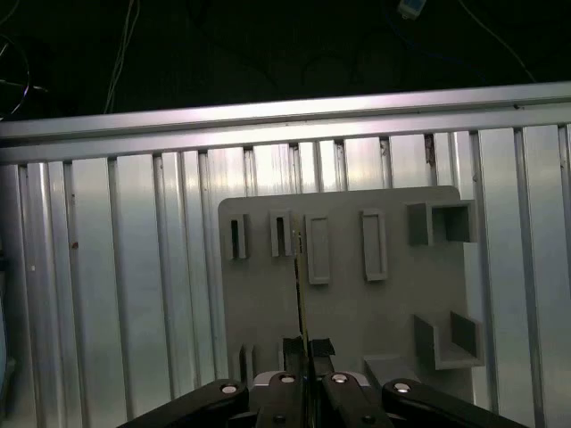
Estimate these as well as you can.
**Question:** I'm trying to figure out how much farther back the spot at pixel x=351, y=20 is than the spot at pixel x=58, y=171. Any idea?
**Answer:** 826 millimetres

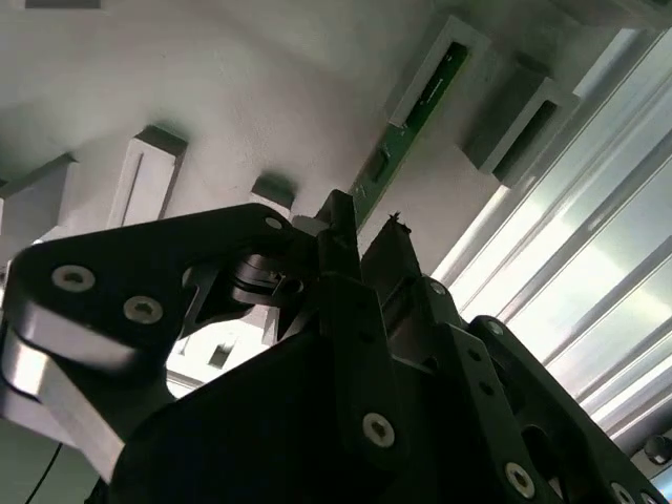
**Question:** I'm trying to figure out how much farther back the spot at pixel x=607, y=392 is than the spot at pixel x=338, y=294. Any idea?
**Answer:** 151 millimetres

